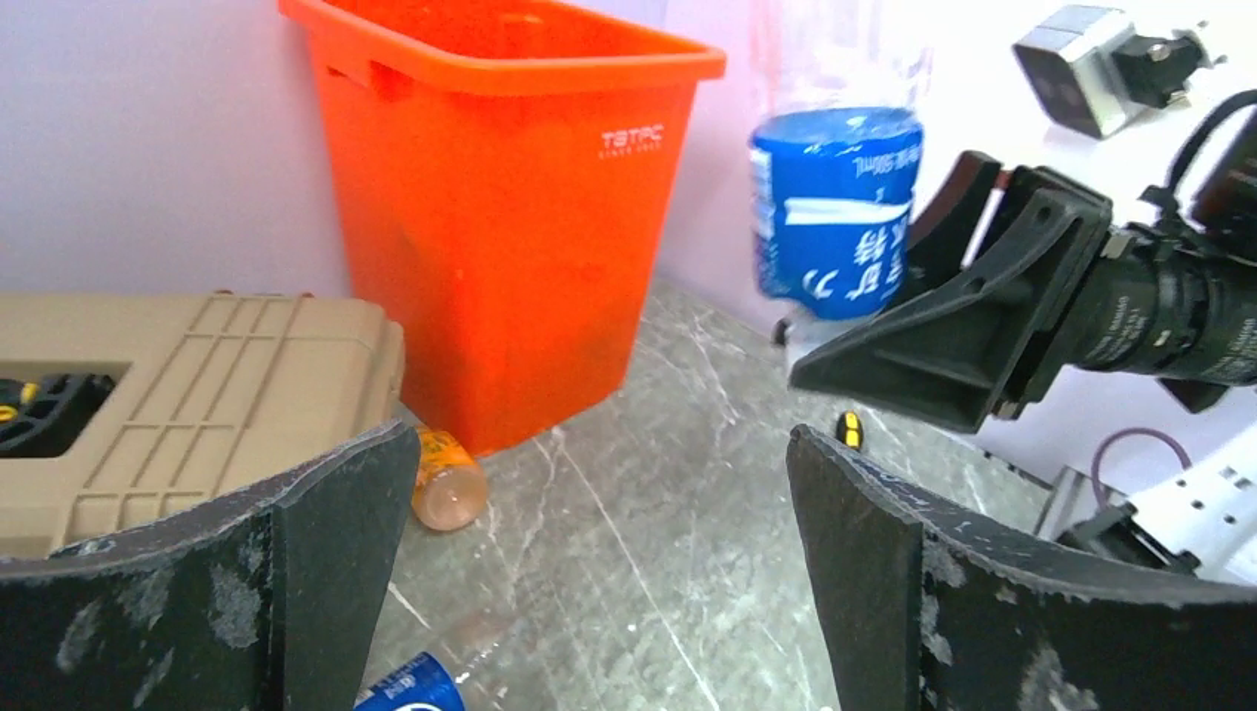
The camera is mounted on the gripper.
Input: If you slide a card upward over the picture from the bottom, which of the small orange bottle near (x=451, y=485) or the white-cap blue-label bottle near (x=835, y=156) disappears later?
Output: the white-cap blue-label bottle
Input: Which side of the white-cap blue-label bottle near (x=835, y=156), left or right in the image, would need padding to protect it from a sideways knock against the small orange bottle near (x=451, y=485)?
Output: left
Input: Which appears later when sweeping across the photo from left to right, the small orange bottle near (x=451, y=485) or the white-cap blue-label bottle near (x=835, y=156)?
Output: the white-cap blue-label bottle
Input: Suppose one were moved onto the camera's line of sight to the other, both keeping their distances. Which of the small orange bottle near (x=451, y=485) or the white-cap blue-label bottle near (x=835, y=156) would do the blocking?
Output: the white-cap blue-label bottle
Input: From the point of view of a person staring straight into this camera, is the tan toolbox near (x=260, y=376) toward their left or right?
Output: right
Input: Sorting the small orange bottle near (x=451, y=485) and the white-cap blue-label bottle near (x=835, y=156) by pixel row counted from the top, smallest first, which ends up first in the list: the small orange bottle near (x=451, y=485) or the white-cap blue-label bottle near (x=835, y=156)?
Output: the white-cap blue-label bottle
